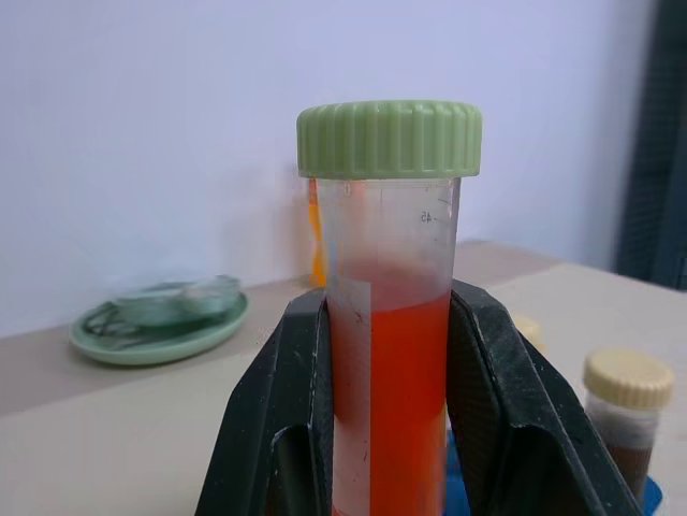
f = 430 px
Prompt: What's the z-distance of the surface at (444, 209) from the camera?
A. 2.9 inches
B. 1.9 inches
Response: A

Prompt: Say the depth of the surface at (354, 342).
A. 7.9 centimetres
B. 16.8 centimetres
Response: A

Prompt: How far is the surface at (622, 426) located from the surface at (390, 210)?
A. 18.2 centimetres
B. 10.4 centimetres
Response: A

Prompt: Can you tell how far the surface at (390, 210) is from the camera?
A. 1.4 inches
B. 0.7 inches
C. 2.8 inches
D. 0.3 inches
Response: C

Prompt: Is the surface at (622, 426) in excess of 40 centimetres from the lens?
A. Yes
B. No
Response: B

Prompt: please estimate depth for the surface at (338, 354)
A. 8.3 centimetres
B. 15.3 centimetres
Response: A

